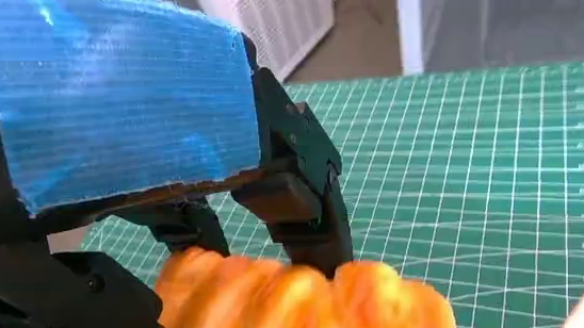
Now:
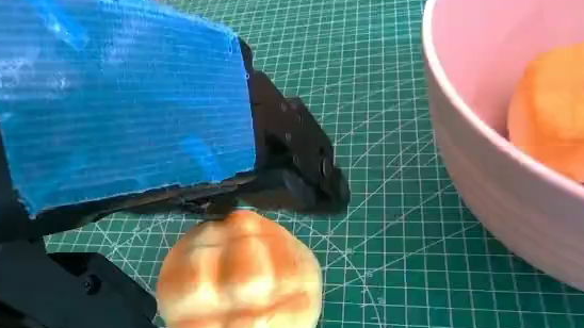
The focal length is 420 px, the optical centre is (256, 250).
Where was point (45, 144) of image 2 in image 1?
moved
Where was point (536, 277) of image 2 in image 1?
out of view
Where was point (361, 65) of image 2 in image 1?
[420, 241]
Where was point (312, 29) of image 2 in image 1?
[360, 162]
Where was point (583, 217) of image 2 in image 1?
out of view
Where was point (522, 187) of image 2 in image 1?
out of view
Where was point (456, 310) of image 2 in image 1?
out of view
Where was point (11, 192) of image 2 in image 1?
on the gripper
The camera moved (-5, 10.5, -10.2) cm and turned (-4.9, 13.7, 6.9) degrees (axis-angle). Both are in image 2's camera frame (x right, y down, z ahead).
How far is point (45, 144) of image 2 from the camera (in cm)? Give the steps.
In image 1: it moved, so can't triangulate
Estimated depth ≈ 7.0 cm
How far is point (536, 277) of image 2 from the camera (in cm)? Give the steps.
In image 1: out of view, so can't triangulate
Estimated depth ≈ 19.0 cm
